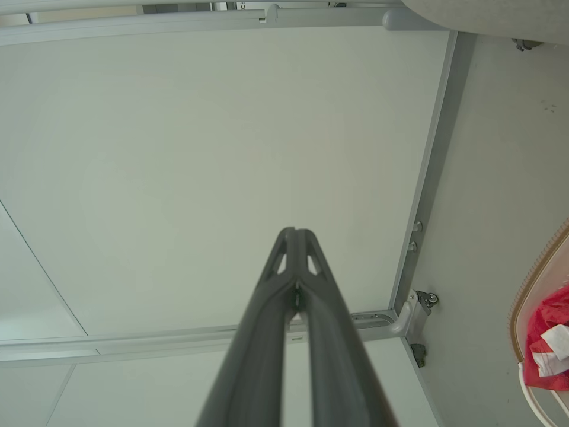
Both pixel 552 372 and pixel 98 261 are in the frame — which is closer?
pixel 552 372

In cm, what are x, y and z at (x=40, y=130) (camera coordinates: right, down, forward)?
(-59.6, -20.2, 69.2)

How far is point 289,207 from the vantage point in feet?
2.813

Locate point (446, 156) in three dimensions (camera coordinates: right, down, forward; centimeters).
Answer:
(46.0, -16.2, 81.3)

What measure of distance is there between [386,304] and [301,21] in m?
0.982

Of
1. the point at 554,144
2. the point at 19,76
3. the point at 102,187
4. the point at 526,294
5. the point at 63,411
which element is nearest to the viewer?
the point at 526,294

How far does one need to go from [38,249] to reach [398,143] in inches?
43.38

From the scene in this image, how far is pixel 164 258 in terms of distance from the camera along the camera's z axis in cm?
92.2

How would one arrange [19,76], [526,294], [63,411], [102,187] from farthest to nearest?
[63,411] → [102,187] → [19,76] → [526,294]

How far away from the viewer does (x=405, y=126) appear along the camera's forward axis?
75.5cm

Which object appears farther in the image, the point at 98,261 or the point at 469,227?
the point at 98,261

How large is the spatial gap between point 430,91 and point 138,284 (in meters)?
1.040

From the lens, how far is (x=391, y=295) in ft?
3.572

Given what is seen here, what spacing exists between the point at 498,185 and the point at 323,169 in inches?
16.16

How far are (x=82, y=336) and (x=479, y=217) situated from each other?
4.519 ft

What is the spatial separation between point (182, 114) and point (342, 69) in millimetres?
397

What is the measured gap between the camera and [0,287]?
930 mm

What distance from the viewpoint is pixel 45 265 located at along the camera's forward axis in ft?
2.958

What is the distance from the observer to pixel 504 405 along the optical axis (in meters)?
0.657

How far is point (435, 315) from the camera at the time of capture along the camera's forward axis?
934mm

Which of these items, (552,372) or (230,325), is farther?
(230,325)

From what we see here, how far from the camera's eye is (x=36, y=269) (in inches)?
35.58

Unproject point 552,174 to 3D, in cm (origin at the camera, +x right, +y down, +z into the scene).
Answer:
(48.2, -7.1, 50.4)
